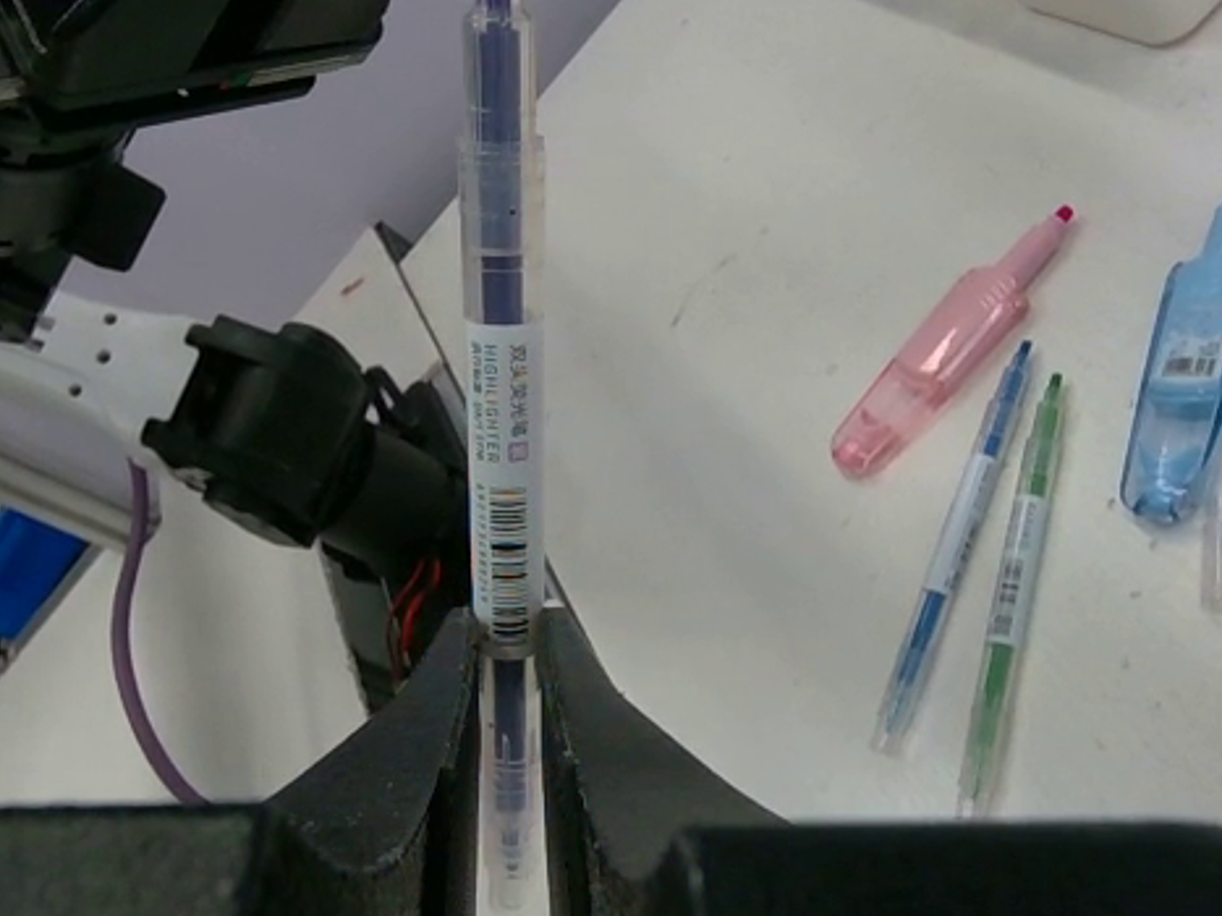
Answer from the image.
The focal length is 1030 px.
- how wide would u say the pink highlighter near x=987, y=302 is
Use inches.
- 1.0 in
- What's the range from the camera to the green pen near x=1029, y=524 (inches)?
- Depth: 12.3 in.
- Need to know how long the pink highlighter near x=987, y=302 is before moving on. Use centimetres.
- Approximately 11.6 cm.
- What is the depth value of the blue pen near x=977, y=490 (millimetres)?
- 329 mm, roughly.
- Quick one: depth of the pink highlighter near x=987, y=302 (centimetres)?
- About 35.1 cm.
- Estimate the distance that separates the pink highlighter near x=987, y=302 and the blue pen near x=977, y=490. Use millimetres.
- Around 69 mm.
